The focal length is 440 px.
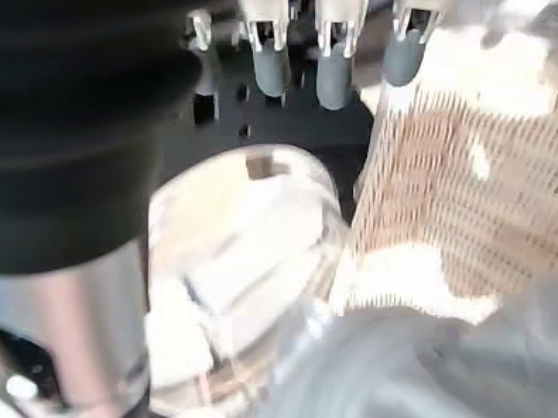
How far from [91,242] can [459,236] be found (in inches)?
14.80

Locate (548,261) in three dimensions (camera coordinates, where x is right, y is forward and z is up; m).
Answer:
(0.208, 0.350, -0.041)

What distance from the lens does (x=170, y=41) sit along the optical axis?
0.061m

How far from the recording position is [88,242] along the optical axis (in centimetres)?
6.8

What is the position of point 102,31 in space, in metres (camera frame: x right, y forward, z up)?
(-0.021, 0.053, 0.021)

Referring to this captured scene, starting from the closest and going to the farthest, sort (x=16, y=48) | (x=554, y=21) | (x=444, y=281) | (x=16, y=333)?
(x=16, y=48) < (x=16, y=333) < (x=554, y=21) < (x=444, y=281)

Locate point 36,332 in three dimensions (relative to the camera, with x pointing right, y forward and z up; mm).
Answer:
(-40, 75, -20)

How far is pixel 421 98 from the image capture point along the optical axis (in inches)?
13.41

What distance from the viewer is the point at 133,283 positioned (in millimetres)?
79

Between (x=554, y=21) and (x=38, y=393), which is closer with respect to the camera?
(x=38, y=393)

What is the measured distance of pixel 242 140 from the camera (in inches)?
14.60

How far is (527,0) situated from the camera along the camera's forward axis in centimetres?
29.3

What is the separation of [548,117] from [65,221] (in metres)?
0.347

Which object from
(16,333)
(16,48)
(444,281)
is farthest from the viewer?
(444,281)

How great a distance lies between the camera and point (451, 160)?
38.3 centimetres

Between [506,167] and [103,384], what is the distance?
1.146 feet

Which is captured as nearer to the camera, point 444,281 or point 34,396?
point 34,396

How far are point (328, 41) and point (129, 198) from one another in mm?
118

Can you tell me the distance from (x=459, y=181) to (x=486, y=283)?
0.090 m

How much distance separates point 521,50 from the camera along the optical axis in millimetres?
268

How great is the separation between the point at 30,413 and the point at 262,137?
0.305 m

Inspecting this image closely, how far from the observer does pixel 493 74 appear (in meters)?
0.286

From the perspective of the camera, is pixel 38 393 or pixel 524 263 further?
pixel 524 263
